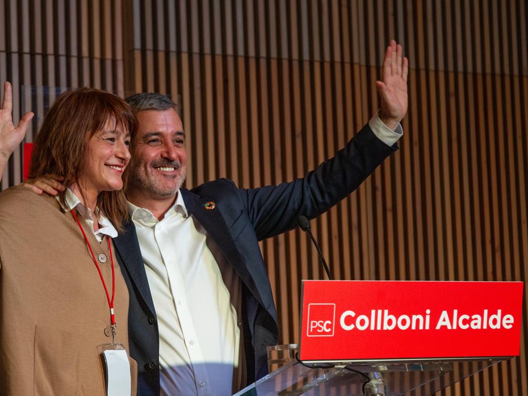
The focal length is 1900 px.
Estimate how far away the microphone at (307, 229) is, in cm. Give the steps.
Edges: (301, 215), (328, 279)
True span parallel to the image plane: about 13.2 cm
Span in the image = sqrt((328 - 301)^2 + (279 - 215)^2) = 69 px
Distance from the camera = focal length * true span / span in the image = 1900 * 13.2 / 69 = 363.5 cm
